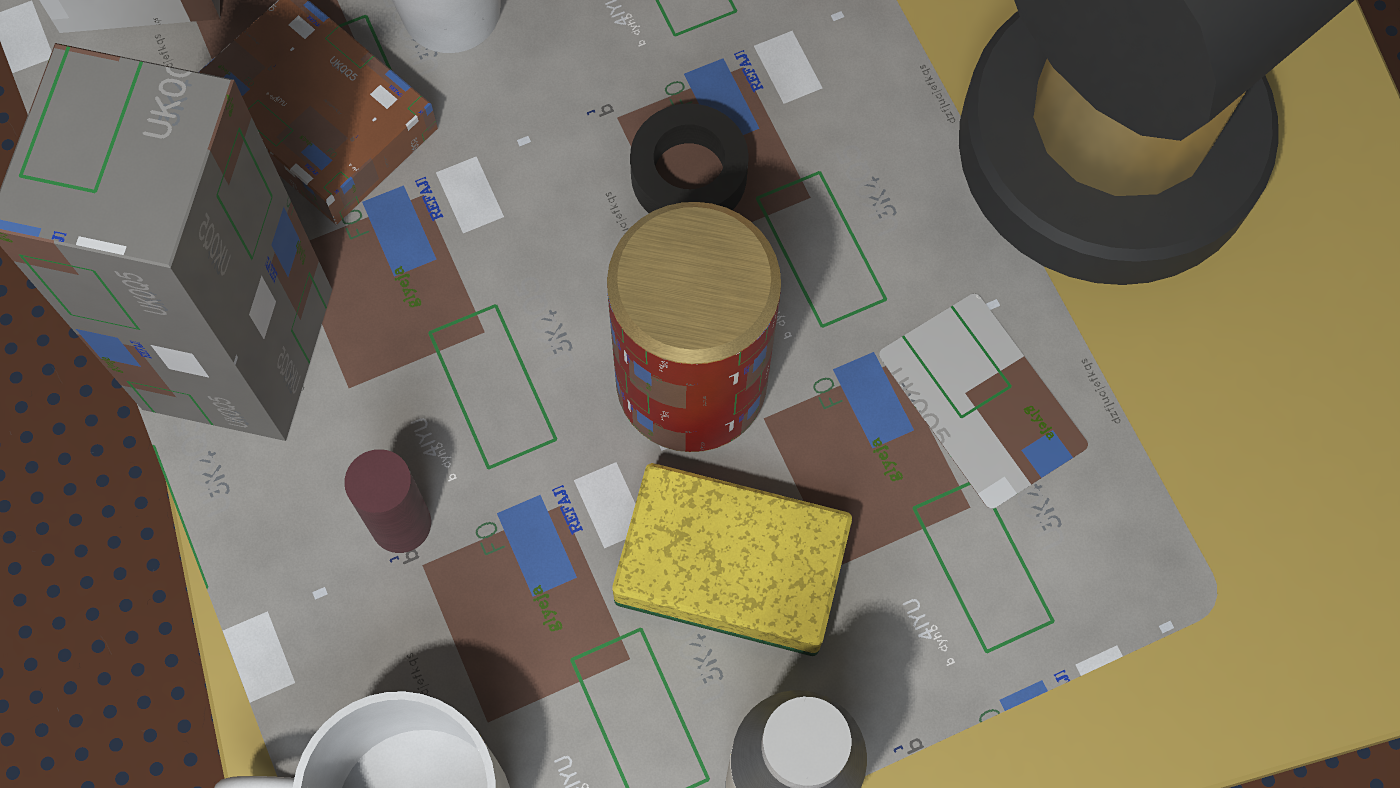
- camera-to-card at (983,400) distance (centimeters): 81.7
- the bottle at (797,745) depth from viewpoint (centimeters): 63.2
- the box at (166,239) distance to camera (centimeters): 62.5
